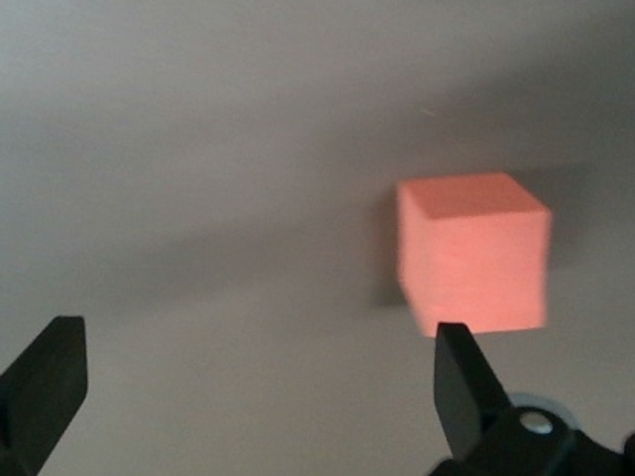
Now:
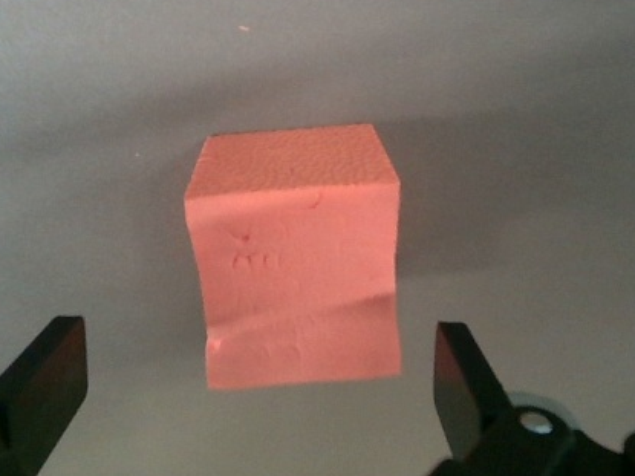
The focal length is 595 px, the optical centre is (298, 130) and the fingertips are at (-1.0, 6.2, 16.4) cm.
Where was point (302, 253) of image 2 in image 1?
[491, 255]
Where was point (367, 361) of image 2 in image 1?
[523, 318]
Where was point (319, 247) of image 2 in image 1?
[500, 251]
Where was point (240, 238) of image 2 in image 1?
[458, 247]
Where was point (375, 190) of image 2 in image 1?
[535, 216]
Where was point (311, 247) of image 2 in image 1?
[496, 251]
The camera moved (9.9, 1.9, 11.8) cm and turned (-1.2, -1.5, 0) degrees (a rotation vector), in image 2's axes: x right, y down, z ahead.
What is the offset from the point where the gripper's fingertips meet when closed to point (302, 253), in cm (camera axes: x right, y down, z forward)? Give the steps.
In image 1: (491, 255)
Lens distortion: small
Corrected for the turn = (491, 255) rotated by (1.2, 1.5, 0) degrees = (508, 243)
Parallax in x = 508 - 302 = 206 px
Pixels from centre = 508 - 298 = 210 px
Depth = (focal length * move right - pixels from centre * move ahead) / parallax = (595 * 9.9 - 210 * 11.8) / 206 = (5890.5 - 2478) / 206 = 3412.5 / 206 = 16.6 cm
Right of the camera = (x - centre x) * depth / focal length = (302 - 298) * 16.6 / 595 = 0.1 cm
Down from the camera = (y - centre y) * depth / focal length = (253 - 130) * 16.6 / 595 = 3.4 cm
From the fingertips = (right, down, depth) - fingertips = (0.1, 3.4, 16.6) - (-1.0, 6.2, 16.4) = (1.1, -2.8, 0.2) cm
Would closing now pinch that exact spot? no
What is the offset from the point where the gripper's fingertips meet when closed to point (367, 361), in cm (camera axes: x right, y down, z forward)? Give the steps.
In image 1: (523, 318)
Lens distortion: small
Corrected for the turn = (523, 318) rotated by (1.2, 1.5, 0) degrees = (539, 306)
Parallax in x = 539 - 367 = 172 px
Pixels from centre = 539 - 298 = 241 px
Depth = (focal length * move right - pixels from centre * move ahead) / parallax = (595 * 9.9 - 241 * 11.8) / 172 = (5890.5 - 2843.8) / 172 = 3046.7 / 172 = 17.7 cm
Right of the camera = (x - centre x) * depth / focal length = (367 - 298) * 17.7 / 595 = 2.1 cm
Down from the camera = (y - centre y) * depth / focal length = (361 - 130) * 17.7 / 595 = 6.9 cm
From the fingertips = (right, down, depth) - fingertips = (2.1, 6.9, 17.7) - (-1.0, 6.2, 16.4) = (3.1, 0.7, 1.3) cm
Would closing now pinch that exact spot? maybe
